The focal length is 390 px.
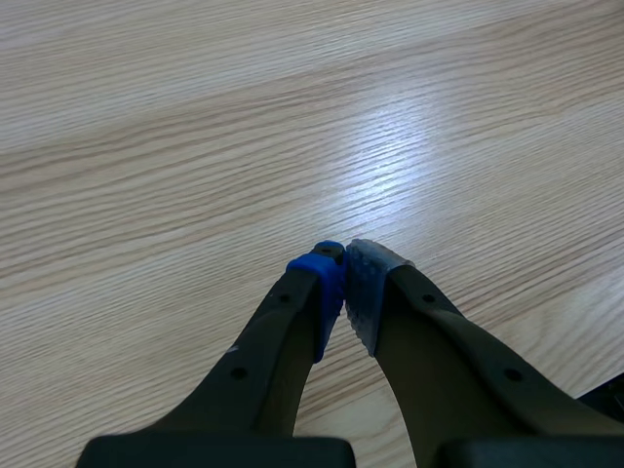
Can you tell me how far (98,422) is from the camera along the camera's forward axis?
0.136 metres

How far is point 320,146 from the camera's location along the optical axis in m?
0.192

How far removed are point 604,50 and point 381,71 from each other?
14.5 cm

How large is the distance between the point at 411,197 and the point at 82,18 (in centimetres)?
21.5

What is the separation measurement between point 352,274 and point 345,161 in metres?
0.092

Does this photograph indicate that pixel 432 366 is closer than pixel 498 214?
Yes

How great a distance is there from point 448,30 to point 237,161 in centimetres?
15.9

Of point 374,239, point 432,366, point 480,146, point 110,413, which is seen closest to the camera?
point 432,366

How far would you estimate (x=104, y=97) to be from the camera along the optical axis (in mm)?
198

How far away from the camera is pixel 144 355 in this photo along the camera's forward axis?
146mm

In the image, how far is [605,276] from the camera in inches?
6.78

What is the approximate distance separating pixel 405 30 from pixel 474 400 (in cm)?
23.1

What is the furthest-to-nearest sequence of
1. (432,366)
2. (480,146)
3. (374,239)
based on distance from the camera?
1. (480,146)
2. (374,239)
3. (432,366)

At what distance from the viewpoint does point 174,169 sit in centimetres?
18.1

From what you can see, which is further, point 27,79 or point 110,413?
point 27,79

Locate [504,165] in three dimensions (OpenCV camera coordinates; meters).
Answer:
(0.097, -0.039, 0.195)

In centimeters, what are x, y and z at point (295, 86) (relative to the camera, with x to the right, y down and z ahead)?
(-1.0, -8.4, 20.8)

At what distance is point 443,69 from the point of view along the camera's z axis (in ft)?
0.724

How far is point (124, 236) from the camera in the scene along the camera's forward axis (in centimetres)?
16.6

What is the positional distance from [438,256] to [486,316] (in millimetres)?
32

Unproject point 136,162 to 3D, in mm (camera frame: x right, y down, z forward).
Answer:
(-85, -38, 182)

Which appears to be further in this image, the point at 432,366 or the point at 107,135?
the point at 107,135

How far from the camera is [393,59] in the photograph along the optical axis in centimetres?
22.1
